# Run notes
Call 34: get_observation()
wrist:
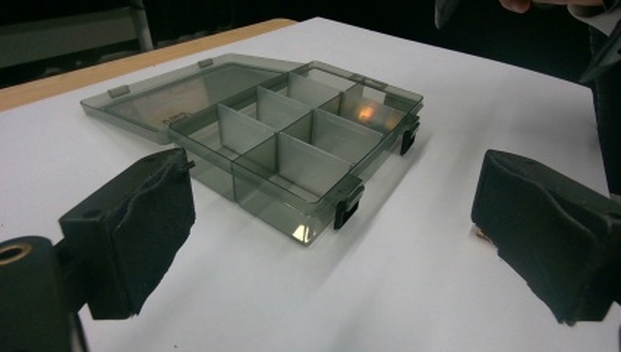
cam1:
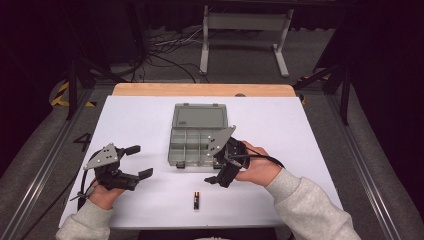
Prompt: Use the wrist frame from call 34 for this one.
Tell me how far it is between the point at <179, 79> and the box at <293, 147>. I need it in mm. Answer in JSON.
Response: {"value_mm": 227}

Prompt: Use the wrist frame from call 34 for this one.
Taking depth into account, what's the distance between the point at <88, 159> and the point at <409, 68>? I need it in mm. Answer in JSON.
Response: {"value_mm": 439}

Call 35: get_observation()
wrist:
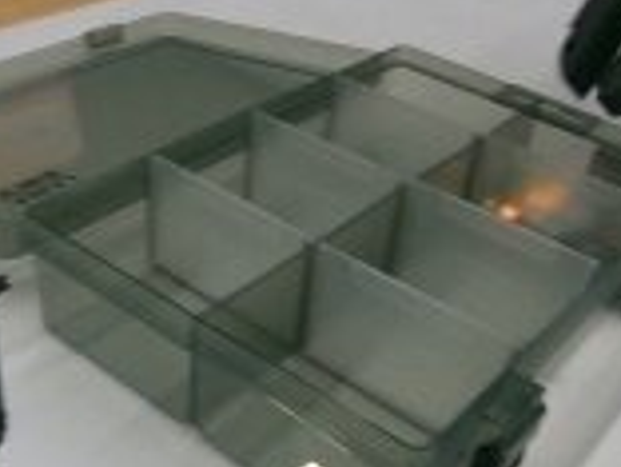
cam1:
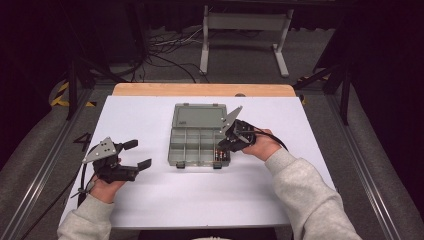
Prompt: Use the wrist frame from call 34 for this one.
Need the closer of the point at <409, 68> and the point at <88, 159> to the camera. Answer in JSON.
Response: {"value": "point at <88, 159>"}

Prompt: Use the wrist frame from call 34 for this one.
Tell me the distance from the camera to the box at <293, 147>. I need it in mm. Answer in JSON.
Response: {"value_mm": 231}

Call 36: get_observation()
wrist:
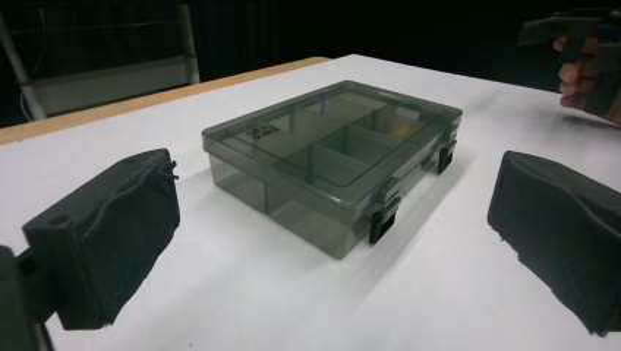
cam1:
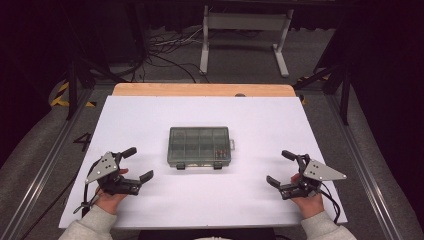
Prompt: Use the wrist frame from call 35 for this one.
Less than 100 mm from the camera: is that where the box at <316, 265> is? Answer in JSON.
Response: {"value": false}

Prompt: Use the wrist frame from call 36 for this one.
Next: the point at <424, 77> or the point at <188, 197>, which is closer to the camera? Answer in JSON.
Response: {"value": "point at <188, 197>"}

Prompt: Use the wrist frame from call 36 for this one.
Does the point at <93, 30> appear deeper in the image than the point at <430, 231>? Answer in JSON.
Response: {"value": true}

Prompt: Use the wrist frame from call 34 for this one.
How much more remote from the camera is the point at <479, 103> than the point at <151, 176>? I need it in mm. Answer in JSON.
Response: {"value_mm": 337}

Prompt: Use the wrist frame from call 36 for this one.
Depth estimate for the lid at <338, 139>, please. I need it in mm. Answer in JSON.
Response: {"value_mm": 259}

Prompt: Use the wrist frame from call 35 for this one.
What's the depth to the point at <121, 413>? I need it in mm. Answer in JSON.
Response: {"value_mm": 229}

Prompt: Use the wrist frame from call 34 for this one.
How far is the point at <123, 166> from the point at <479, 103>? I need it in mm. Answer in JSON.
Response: {"value_mm": 413}

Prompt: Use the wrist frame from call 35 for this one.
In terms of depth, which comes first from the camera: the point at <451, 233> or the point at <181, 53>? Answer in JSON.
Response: {"value": "point at <451, 233>"}

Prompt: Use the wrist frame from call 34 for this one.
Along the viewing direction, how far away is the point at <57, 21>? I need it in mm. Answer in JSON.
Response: {"value_mm": 1456}

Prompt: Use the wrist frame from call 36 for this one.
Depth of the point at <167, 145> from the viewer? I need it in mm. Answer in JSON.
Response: {"value_mm": 309}

